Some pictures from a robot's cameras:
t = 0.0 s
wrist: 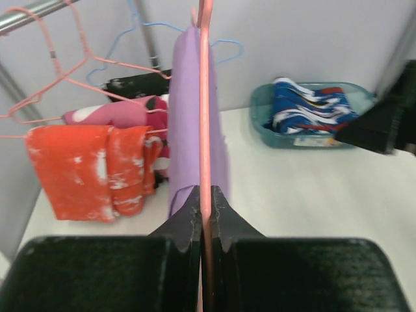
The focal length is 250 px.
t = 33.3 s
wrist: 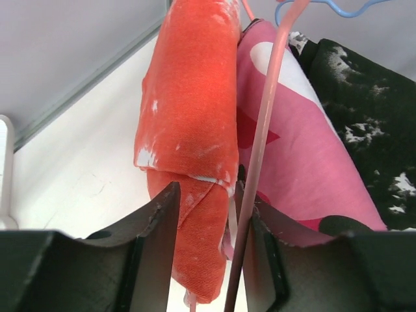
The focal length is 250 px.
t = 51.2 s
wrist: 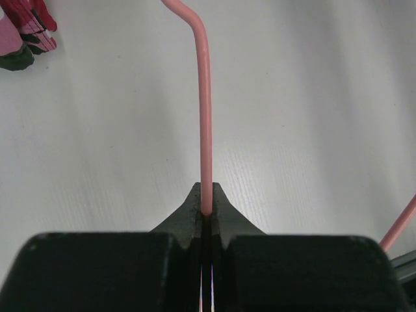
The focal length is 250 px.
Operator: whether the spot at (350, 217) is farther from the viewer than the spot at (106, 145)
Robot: Yes
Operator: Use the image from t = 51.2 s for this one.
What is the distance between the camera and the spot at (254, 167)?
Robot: ~0.348 metres
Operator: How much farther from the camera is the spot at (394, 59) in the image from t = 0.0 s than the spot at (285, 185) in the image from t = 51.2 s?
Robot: 0.480 metres
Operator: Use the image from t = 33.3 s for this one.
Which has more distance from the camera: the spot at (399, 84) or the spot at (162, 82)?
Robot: The spot at (399, 84)
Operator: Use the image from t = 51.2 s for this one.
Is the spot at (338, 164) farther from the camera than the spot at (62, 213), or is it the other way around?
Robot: The spot at (338, 164)
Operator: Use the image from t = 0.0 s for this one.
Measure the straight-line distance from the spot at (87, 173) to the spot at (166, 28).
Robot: ~0.431 metres
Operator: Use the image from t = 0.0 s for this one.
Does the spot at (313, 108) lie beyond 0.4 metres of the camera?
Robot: Yes
